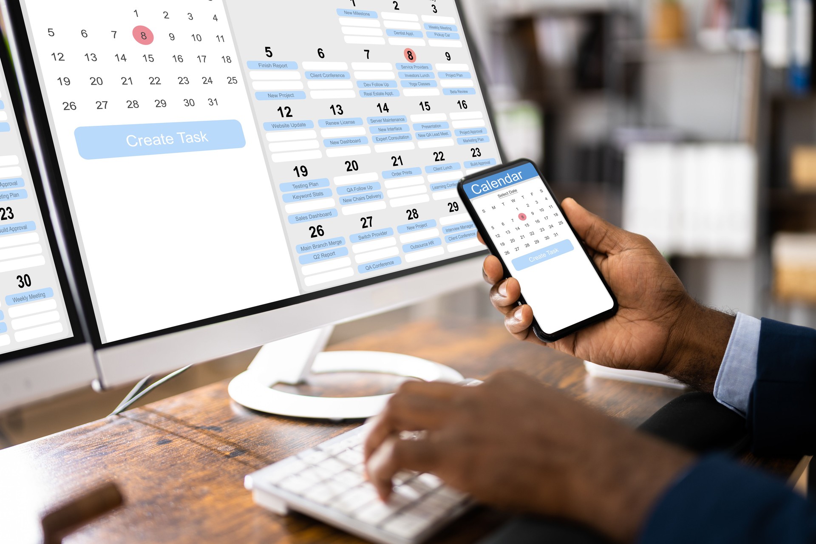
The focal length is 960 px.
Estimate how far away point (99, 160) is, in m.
0.692
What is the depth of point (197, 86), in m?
0.743
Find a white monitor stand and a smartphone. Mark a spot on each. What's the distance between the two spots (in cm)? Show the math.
White monitor stand: pixel (318, 361), depth ≈ 92.3 cm
Smartphone: pixel (538, 249), depth ≈ 80.0 cm
Gap across the image ≈ 22.1 cm
Depth gap = 92.3 - 80.0 = 12.3 cm
Total distance = √(gap across the image² + depth gap²) = √(22.1² + 12.3²) = 25.3 cm
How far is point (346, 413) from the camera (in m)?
0.770
